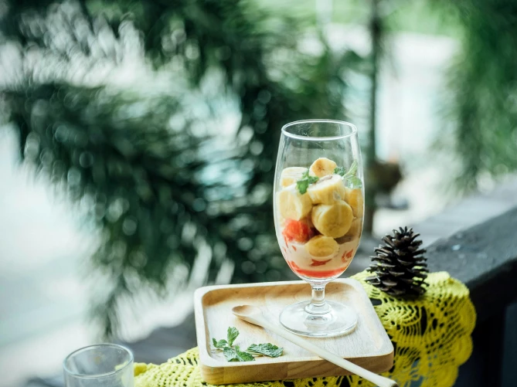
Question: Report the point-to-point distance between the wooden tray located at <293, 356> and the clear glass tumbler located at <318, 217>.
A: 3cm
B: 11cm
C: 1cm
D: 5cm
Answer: B: 11cm

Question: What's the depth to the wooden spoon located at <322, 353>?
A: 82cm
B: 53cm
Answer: A: 82cm

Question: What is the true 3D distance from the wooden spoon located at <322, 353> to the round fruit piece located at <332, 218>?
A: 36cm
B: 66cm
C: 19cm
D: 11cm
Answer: D: 11cm

